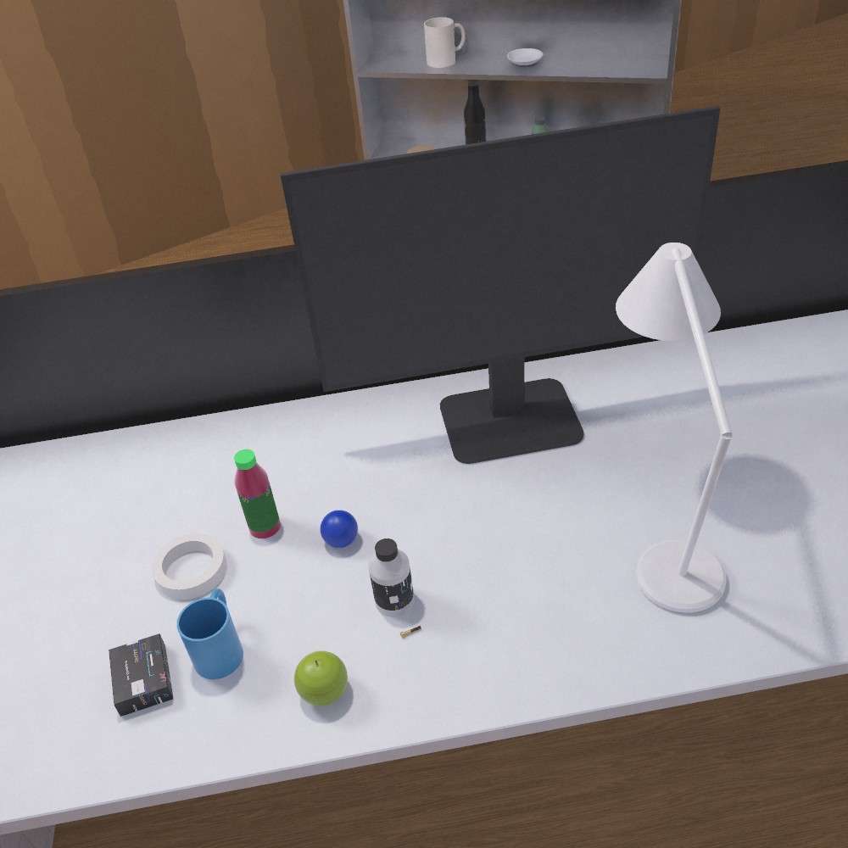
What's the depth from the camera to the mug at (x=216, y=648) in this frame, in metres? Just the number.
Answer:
1.19
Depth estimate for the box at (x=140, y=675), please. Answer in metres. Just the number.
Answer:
1.21
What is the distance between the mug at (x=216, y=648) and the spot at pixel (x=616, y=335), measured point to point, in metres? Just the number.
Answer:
0.78
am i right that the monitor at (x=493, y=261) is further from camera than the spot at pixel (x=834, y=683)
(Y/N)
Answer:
N.
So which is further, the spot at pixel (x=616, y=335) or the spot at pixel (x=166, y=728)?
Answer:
spot at pixel (x=616, y=335)
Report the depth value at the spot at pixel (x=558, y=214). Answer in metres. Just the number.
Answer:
1.31
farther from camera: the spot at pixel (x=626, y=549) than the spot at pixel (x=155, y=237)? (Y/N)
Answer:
N.
